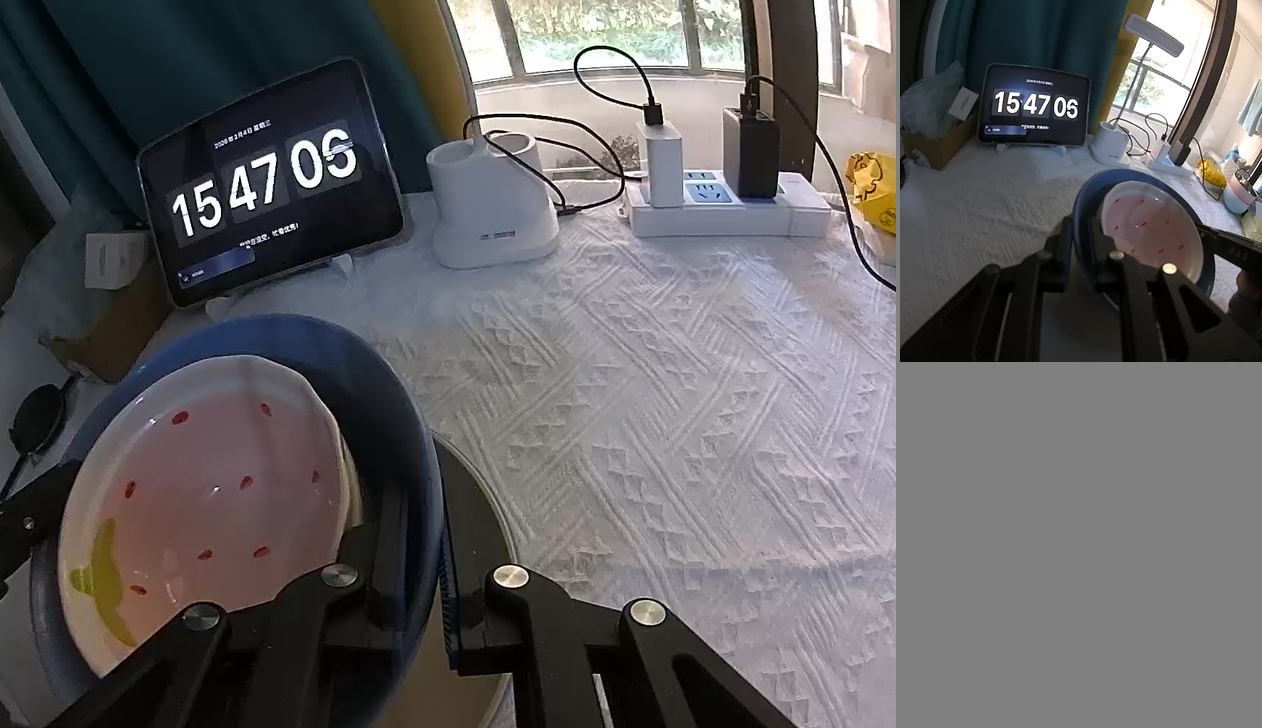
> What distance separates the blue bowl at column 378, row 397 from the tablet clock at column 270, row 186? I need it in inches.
12.3 inches
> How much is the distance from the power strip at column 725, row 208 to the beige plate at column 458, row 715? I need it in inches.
14.2 inches
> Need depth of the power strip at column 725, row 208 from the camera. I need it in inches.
11.1 inches
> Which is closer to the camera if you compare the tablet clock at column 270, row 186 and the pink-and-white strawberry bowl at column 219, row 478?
the pink-and-white strawberry bowl
